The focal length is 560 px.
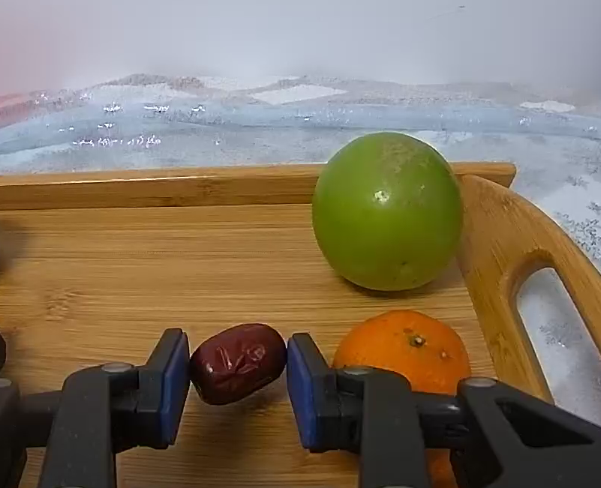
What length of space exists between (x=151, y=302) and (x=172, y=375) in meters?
0.109

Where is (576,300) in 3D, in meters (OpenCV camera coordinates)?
(0.093, 0.020, 0.171)

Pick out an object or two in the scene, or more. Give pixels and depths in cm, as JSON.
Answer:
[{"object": "small orange", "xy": [401, 351], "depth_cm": 14.7}]

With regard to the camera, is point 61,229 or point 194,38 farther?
point 194,38

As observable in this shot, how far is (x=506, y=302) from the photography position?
199 millimetres

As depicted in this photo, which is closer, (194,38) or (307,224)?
(307,224)

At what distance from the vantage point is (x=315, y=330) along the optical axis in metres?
0.202

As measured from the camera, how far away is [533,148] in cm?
36.8

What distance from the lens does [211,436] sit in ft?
0.536

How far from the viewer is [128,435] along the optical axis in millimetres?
97

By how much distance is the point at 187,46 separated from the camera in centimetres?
58.2

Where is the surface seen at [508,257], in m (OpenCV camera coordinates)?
(0.081, 0.006, 0.208)

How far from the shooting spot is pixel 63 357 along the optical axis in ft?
0.620

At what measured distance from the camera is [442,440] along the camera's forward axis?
0.095m

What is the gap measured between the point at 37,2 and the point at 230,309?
529mm

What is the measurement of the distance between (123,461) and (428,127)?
317mm

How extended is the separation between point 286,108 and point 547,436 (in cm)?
35.6

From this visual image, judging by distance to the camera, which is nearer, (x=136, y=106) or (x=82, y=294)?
(x=82, y=294)
